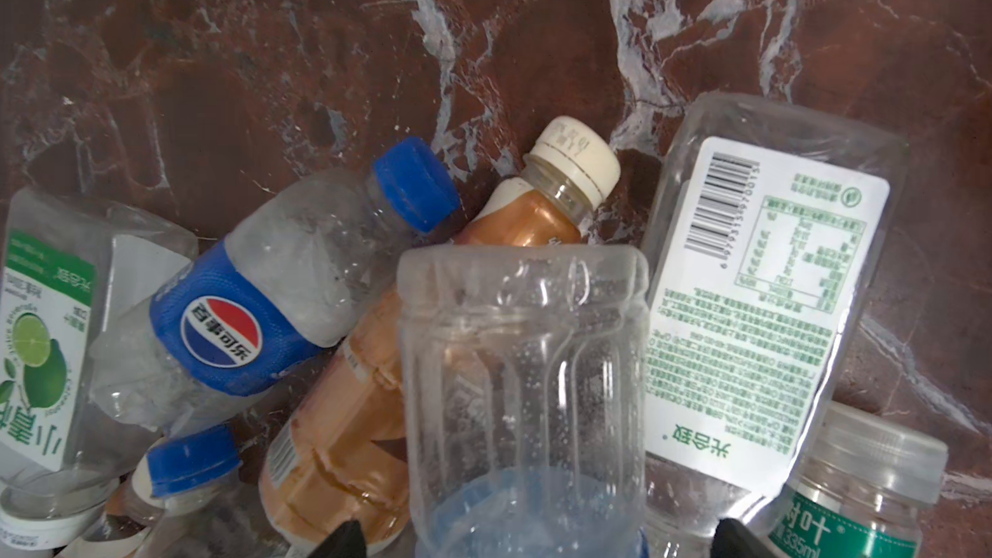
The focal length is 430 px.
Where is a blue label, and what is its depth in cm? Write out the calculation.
Pixel: (227, 333)
Opposite edges: (186, 369), (265, 296)
Size in the image = √((265 - 186)² + (369 - 296)²) = 108 px
Physical size ≈ 4.1 cm
Distance from the camera = focal length × physical size / size in the image = 430 × 4.1 / 108 = 16.3 cm
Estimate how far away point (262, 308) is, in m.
0.156
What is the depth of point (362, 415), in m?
0.138
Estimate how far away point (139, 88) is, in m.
0.220
